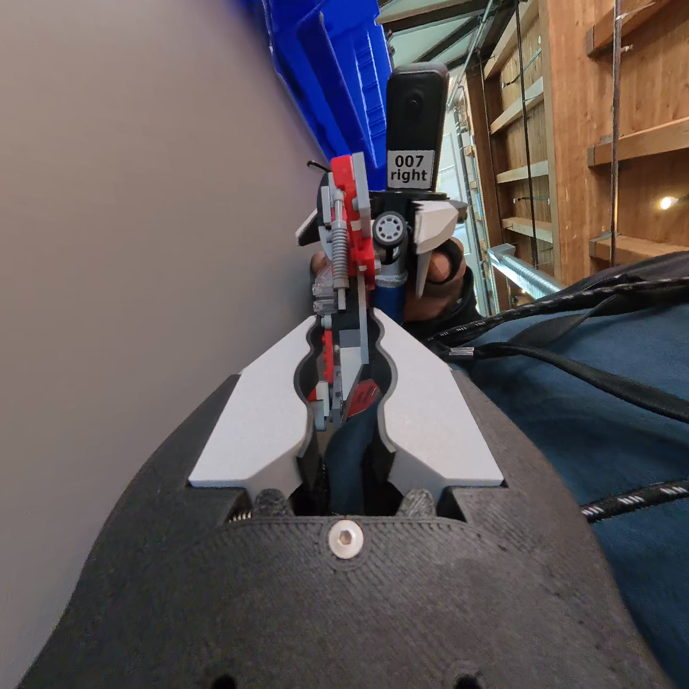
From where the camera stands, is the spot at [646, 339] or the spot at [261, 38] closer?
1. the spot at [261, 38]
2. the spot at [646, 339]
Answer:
2.
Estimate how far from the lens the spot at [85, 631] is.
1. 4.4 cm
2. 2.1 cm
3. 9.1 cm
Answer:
1.
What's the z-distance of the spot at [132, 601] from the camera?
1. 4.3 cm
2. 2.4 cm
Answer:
1.
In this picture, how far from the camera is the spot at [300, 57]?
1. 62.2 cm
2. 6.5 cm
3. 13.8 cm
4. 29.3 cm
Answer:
4.
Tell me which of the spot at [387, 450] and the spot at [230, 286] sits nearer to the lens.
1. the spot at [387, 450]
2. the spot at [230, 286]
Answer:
1.
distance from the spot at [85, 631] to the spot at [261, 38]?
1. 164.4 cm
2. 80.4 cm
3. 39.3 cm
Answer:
3.
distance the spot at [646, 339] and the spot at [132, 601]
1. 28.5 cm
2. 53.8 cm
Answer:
1.
